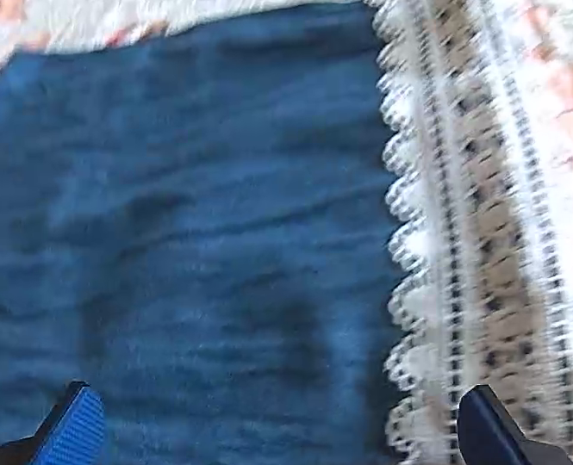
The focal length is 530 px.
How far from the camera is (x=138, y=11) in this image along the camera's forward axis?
33.1cm

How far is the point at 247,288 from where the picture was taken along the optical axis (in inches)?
6.93

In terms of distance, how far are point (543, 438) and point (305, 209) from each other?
11.0 cm

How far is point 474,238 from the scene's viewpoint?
160 mm

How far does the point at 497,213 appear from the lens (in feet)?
0.52

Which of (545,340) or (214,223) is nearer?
(545,340)

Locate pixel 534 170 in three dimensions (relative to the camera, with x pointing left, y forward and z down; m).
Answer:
(-0.081, 0.160, -0.021)

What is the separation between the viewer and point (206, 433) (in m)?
0.16

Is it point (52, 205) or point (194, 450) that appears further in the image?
point (52, 205)

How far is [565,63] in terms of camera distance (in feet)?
0.68

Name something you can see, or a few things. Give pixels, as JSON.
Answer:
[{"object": "lace hem", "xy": [475, 222]}]

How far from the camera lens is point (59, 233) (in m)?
0.21

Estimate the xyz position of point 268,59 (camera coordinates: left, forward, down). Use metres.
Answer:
(0.008, 0.232, -0.078)

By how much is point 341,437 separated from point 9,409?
0.421 ft

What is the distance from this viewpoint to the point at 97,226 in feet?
0.68

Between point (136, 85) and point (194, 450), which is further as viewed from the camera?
point (136, 85)

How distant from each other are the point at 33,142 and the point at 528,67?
229 mm

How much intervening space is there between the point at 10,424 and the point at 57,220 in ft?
0.29
